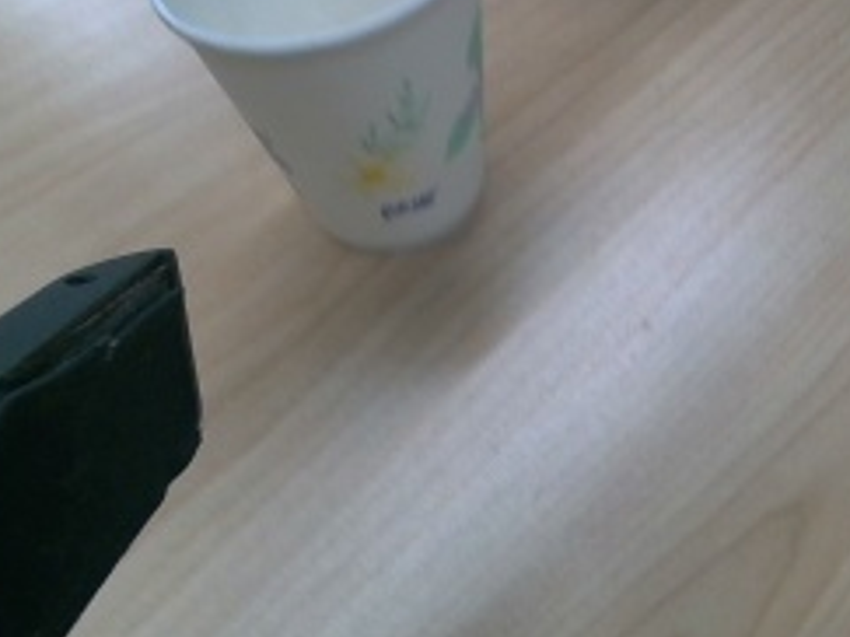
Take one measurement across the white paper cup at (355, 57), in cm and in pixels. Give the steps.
Actual span ≈ 5.7 cm
Endpoints: (201, 57), (480, 57)
Span in the image = 480 - 201 = 279 px
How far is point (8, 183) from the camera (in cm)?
23.2
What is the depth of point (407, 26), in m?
0.141
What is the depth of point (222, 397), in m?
0.188
